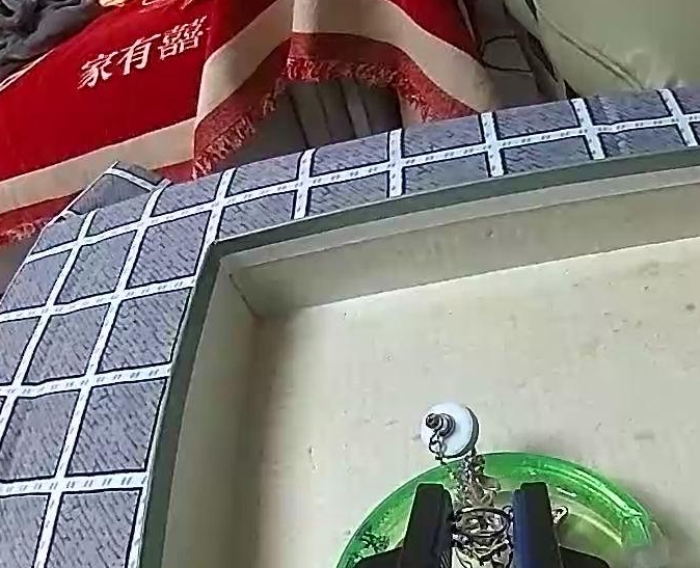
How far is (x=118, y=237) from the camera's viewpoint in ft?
0.927

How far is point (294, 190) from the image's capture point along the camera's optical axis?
10.41 inches

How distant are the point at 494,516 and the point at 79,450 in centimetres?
14.6

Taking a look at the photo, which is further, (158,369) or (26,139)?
(26,139)

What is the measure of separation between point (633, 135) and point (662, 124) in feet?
0.049

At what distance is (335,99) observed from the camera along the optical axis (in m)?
0.825

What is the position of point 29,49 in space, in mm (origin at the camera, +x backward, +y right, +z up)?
(-973, -577, 410)

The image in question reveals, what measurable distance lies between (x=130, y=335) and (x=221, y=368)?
7.0 cm

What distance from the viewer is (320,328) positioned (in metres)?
0.203

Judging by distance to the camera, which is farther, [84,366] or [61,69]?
[61,69]

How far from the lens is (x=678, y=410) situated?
0.145 m

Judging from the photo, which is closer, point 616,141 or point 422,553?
point 422,553

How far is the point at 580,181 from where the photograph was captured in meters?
0.176

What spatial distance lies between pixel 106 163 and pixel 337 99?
33.0 cm

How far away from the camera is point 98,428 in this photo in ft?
0.673

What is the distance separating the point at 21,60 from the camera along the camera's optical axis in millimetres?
972

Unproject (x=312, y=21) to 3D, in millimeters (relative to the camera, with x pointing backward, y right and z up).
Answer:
(-666, -51, 287)

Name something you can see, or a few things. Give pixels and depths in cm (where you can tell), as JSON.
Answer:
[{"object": "green bangle", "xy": [607, 513]}, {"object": "metal charm chain", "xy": [451, 430]}, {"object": "cream tray", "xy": [685, 212], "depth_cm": 17.8}]
